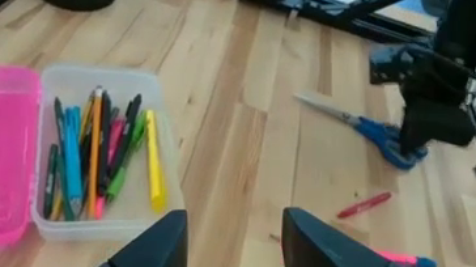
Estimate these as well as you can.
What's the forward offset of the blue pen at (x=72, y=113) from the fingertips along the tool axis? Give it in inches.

About 13.7 inches

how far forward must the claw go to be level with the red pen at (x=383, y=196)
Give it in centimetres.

About 35.9 centimetres

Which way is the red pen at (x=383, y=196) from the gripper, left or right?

Right

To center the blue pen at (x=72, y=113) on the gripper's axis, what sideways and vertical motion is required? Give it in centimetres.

Left: 14.8 centimetres, down: 5.7 centimetres

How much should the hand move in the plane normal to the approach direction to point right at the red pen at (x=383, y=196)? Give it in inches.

Right: 8.2 inches, down: 6.4 inches

